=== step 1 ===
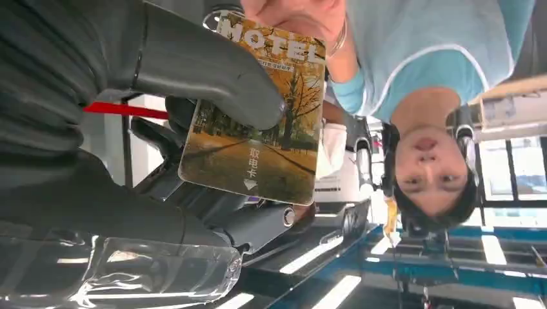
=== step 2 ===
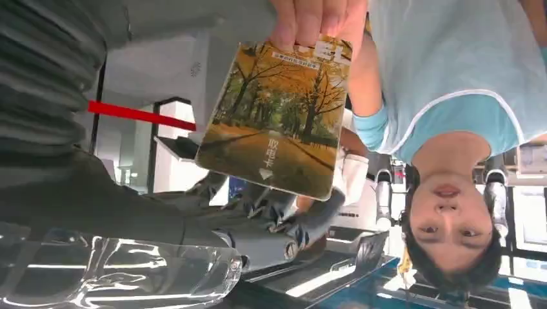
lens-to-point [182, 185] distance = 3.81 metres
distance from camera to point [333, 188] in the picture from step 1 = 8.58 metres
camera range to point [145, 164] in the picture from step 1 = 3.70 metres
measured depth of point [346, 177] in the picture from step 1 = 8.47 metres
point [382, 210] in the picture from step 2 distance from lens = 1.83 metres
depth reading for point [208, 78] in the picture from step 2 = 1.51 metres
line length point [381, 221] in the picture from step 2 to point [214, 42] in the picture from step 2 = 1.52 metres
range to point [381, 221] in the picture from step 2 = 1.83 metres
